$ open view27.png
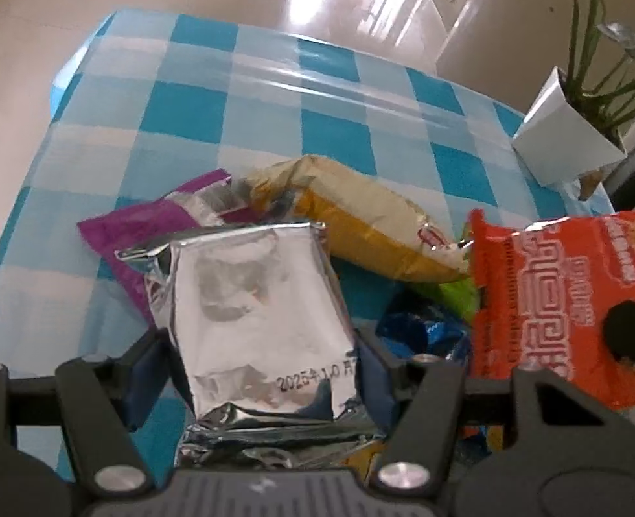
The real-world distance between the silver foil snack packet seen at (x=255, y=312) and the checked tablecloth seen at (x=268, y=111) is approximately 24 centimeters.
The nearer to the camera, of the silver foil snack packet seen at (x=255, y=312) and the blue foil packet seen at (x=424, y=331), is the silver foil snack packet.
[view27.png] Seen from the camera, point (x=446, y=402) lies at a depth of 8 centimeters.
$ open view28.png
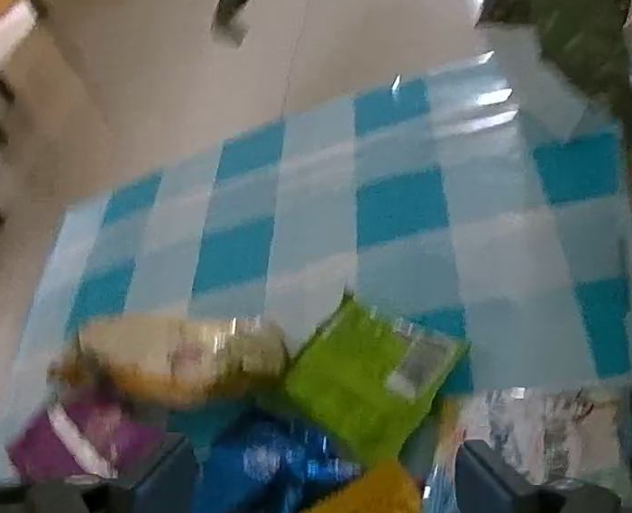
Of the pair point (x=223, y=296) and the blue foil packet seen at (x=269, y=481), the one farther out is point (x=223, y=296).
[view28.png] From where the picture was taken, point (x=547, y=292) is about 31 centimeters away.
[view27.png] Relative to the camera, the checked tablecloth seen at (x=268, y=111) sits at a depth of 33 centimeters.
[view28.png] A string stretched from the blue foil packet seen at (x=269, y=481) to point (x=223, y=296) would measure 16 centimeters.
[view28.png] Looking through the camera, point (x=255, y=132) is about 51 centimeters away.
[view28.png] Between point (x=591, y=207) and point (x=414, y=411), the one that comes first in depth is point (x=414, y=411).
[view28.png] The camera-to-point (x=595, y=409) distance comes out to 24 centimeters.
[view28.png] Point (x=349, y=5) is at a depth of 141 centimeters.
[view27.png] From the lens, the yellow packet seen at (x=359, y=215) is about 23 centimeters away.
